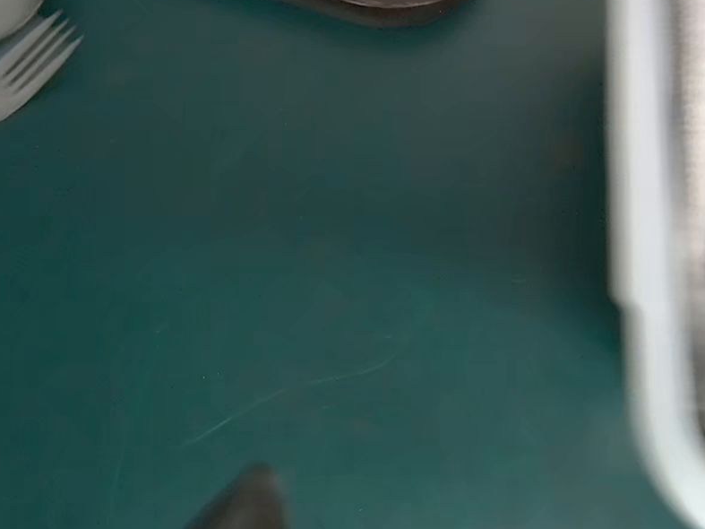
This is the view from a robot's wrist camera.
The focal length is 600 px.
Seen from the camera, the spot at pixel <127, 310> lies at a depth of 11.3 inches.
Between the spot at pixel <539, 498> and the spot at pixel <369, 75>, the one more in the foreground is the spot at pixel <539, 498>.
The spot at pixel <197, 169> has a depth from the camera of 11.7 inches.
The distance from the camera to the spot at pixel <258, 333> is 11.0 inches.
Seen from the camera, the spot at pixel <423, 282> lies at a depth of 10.9 inches.
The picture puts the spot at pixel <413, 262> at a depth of 11.0 inches.
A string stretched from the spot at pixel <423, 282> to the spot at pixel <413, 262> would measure 0.4 inches.
